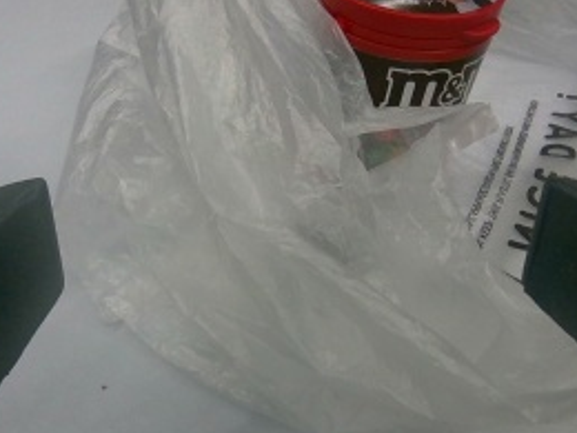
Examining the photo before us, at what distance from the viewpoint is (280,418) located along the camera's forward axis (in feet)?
0.45

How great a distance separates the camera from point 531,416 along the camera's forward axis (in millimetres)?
140

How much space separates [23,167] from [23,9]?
0.530 feet

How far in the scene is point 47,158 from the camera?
0.666 ft

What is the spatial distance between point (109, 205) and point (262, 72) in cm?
7.8

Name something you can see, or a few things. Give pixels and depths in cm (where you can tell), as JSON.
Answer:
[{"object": "tub", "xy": [411, 25], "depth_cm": 15.3}, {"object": "bag", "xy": [256, 265]}]

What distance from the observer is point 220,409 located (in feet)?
0.45

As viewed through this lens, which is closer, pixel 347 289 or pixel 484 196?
pixel 347 289

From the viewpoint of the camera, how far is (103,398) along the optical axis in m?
0.14

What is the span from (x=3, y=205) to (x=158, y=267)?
0.09 meters

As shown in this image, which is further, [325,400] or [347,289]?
[325,400]

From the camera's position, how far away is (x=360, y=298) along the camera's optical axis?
0.290 ft

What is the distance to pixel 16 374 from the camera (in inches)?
5.47

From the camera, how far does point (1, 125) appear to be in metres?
0.22

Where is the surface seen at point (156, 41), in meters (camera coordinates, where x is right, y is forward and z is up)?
(-0.038, 0.135, 0.050)

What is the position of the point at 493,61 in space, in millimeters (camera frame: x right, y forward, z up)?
(115, 276, 88)

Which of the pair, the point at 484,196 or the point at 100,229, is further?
the point at 484,196

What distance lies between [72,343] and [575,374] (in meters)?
0.15
